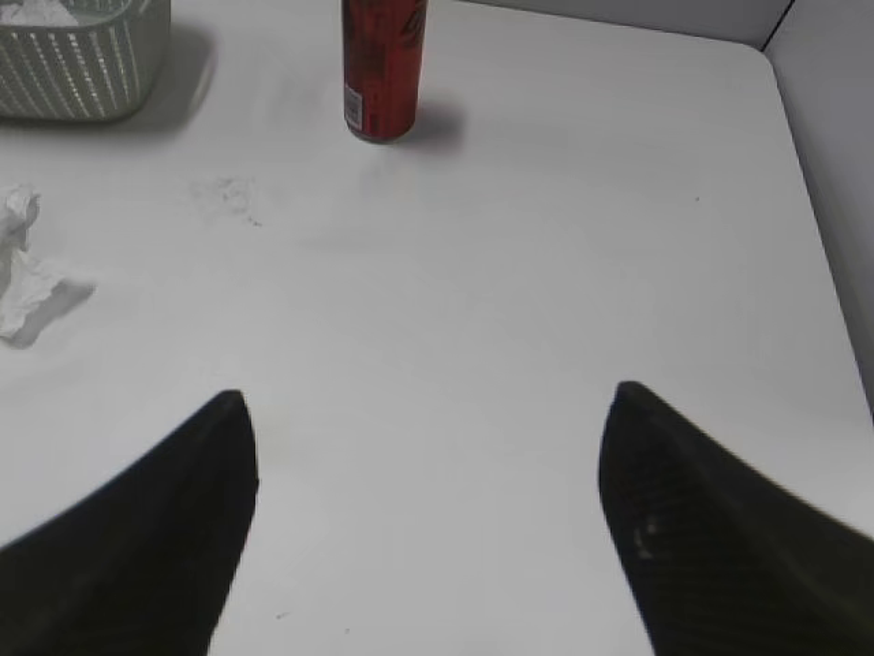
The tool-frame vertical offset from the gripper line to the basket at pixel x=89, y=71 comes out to 28 mm up.
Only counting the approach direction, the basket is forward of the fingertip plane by 371 mm.
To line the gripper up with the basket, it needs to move 217 mm left.
